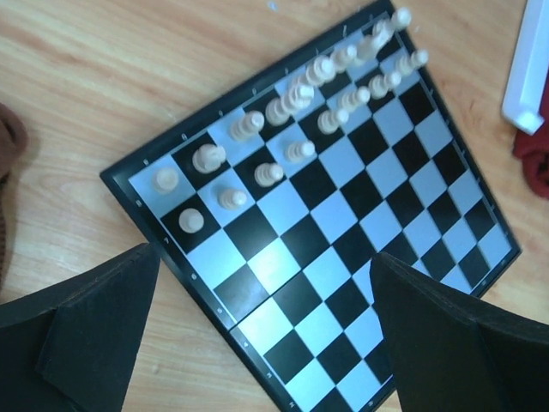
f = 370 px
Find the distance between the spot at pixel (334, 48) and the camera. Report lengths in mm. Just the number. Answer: 300
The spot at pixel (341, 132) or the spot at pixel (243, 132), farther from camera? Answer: spot at pixel (341, 132)
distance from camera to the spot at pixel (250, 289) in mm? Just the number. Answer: 273
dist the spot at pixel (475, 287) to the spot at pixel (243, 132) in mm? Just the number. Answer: 268
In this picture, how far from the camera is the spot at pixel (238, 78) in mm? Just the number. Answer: 289
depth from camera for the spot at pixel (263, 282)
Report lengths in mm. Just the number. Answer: 277
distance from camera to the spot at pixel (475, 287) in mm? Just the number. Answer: 353
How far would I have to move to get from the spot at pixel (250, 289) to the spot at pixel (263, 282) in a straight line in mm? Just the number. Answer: 12
